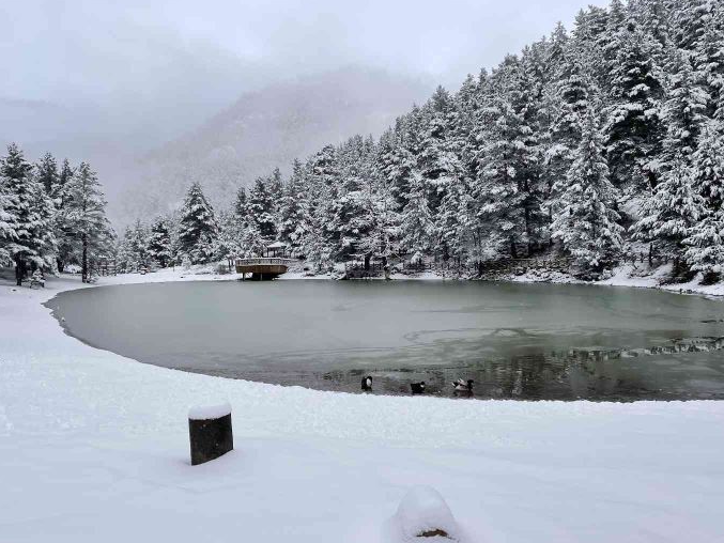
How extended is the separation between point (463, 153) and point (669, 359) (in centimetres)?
4803

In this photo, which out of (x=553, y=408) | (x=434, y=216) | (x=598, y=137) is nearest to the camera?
(x=553, y=408)

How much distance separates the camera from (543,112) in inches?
1910

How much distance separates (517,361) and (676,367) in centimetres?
418

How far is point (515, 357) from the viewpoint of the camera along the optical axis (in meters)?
14.6

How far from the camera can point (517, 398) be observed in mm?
10546

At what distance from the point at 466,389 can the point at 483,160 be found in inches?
1647

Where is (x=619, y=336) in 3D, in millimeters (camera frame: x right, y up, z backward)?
(9516, -2387, -17111)

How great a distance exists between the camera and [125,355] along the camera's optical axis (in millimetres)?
16010

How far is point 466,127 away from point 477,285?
99.1 feet

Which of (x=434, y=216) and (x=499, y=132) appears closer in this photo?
(x=499, y=132)

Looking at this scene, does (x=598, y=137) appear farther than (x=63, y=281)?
No

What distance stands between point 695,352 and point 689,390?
463 centimetres

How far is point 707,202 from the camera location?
3110 centimetres

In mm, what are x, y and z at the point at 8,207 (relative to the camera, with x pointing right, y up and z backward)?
(-30270, 5445, -41049)

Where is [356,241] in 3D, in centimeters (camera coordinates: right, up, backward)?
(-62, 380, -5882)

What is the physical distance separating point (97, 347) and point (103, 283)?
153 feet

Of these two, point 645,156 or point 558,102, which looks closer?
point 645,156

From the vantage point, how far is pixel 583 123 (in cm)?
4009

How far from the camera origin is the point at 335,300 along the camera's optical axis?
3312 cm

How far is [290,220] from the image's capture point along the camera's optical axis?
75.3 metres

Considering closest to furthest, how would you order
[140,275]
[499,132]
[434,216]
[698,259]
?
[698,259], [499,132], [434,216], [140,275]

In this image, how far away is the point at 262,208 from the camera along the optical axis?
79.0 meters
